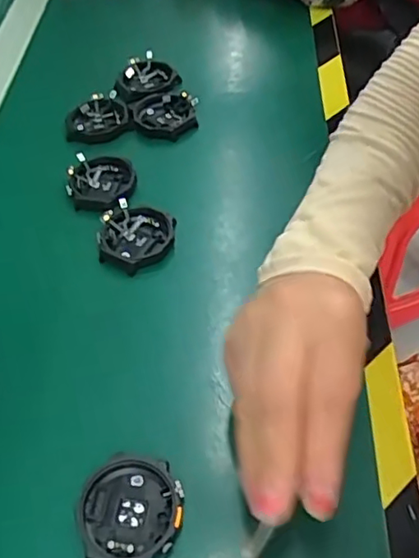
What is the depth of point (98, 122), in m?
0.458
